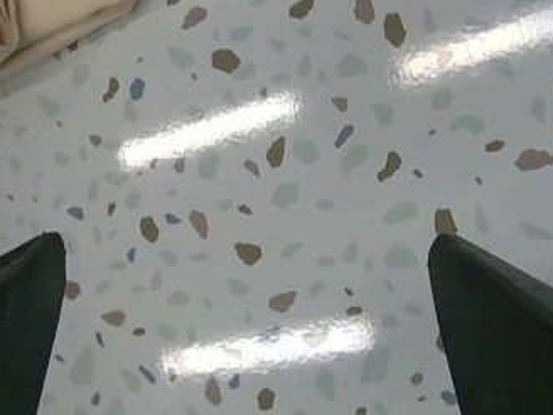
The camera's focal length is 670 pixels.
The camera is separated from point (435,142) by 389 mm.
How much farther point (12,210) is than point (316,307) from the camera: 87 mm.
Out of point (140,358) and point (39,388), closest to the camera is point (39,388).
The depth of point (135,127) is 464 mm.
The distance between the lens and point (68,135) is 487 mm.
